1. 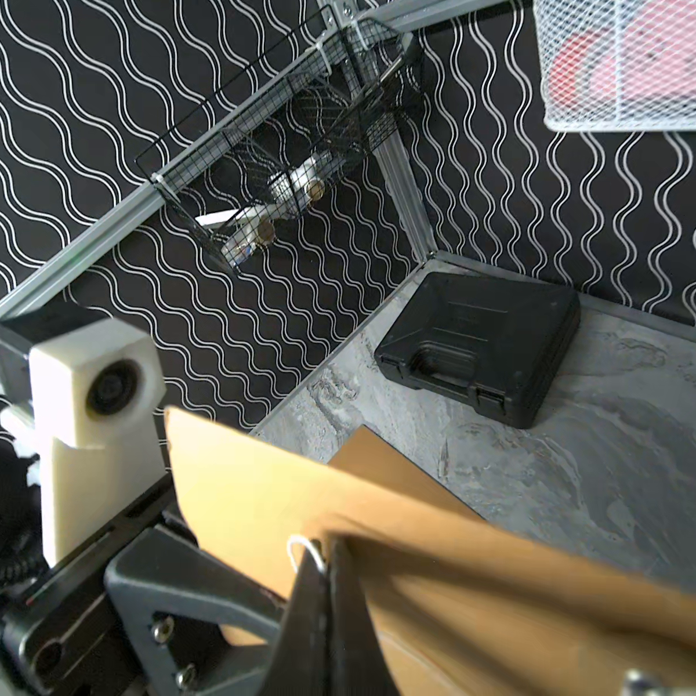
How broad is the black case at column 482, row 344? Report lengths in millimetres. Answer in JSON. {"estimate_mm": 235}
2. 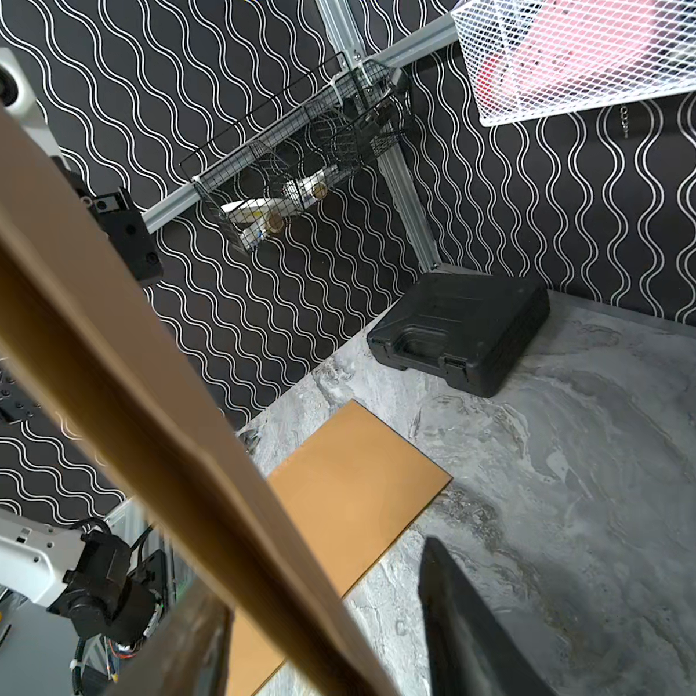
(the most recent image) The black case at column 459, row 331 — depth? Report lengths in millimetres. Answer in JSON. {"estimate_mm": 578}
